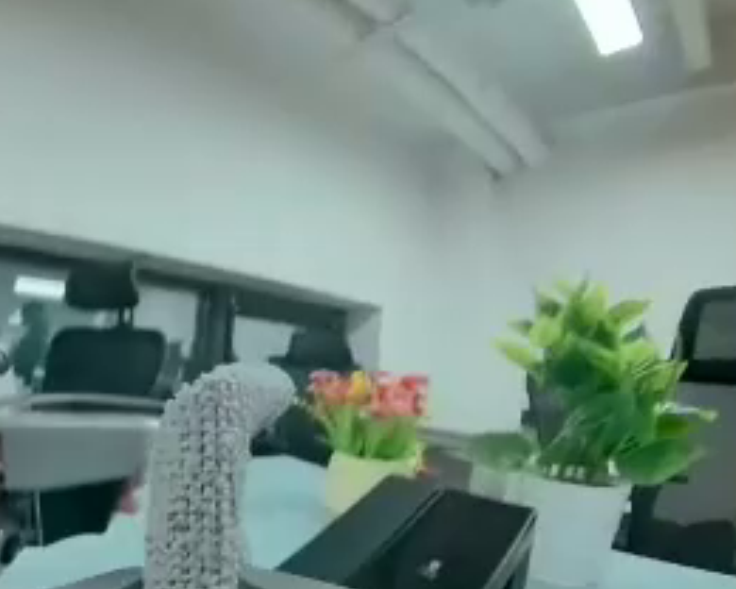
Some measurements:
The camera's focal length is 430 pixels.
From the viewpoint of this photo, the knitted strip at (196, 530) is 0.2 feet away.
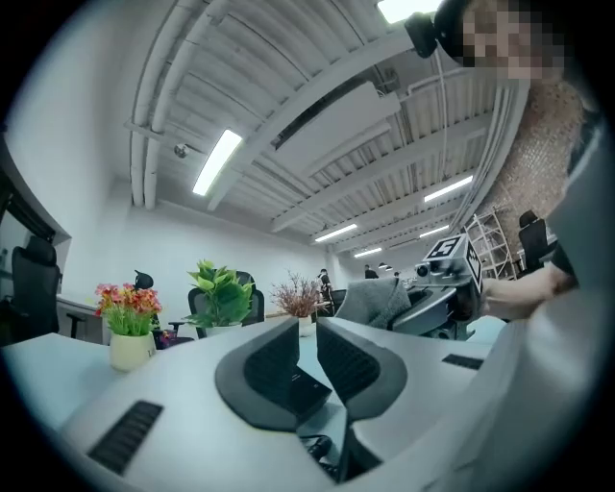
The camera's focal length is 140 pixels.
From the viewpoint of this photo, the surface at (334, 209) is 14.3 feet away.
